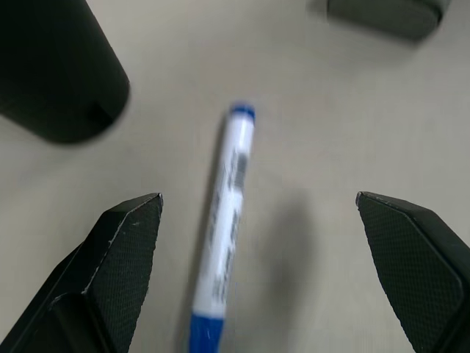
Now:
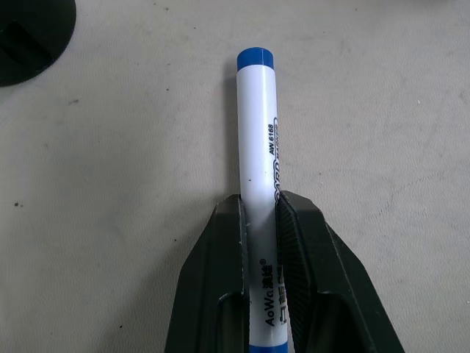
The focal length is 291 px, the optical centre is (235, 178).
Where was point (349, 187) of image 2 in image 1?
[328, 202]
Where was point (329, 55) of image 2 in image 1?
[306, 104]
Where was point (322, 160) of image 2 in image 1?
[305, 183]
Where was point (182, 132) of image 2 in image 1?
[197, 169]
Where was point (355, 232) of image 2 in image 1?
[336, 238]
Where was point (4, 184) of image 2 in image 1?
[66, 215]
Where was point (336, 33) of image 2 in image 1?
[310, 88]
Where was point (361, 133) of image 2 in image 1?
[335, 160]
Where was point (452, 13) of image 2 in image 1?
[399, 67]
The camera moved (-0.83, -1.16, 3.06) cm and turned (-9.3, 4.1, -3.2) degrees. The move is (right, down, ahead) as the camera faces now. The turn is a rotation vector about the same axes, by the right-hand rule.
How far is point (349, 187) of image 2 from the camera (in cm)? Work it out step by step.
In image 1: (328, 202)
Lens distortion: small
Corrected for the turn = (328, 202) rotated by (9.3, -4.1, 3.2) degrees = (305, 159)
Parallax in x = 305 - 349 = -44 px
Pixels from centre = 305 - 235 = 70 px
Depth = (focal length * move right - pixels from centre * move ahead) / parallax = (291 * (-0.83) - 70 * 3.06) / (-44) = (-241.53 - 214.2) / (-44) = -455.73 / (-44) = 10.4 cm
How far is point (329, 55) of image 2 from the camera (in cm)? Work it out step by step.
In image 1: (306, 104)
Lens distortion: small
Corrected for the turn = (306, 104) rotated by (9.3, -4.1, 3.2) degrees = (293, 56)
Parallax in x = 293 - 329 = -36 px
Pixels from centre = 293 - 235 = 58 px
Depth = (focal length * move right - pixels from centre * move ahead) / parallax = (291 * (-0.83) - 58 * 3.06) / (-36) = (-241.53 - 177.48) / (-36) = -419.01 / (-36) = 11.6 cm
